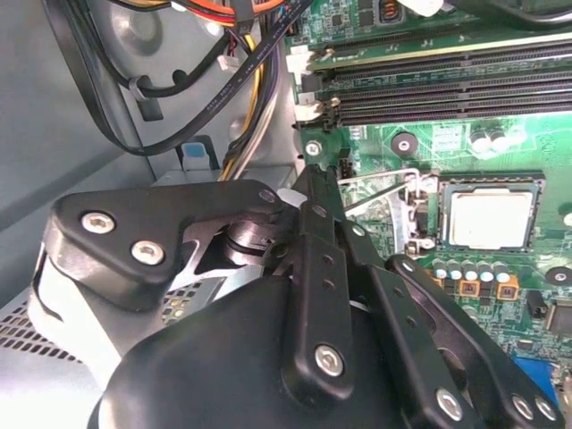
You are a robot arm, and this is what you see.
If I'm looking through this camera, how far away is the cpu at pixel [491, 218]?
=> about 164 millimeters
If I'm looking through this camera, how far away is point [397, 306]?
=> about 87 millimeters
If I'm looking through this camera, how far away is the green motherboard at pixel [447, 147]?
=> about 160 millimeters
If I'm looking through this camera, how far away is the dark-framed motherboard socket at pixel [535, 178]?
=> about 152 millimeters
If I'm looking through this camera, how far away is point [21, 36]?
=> about 157 millimeters
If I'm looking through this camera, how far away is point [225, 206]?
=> about 99 millimeters
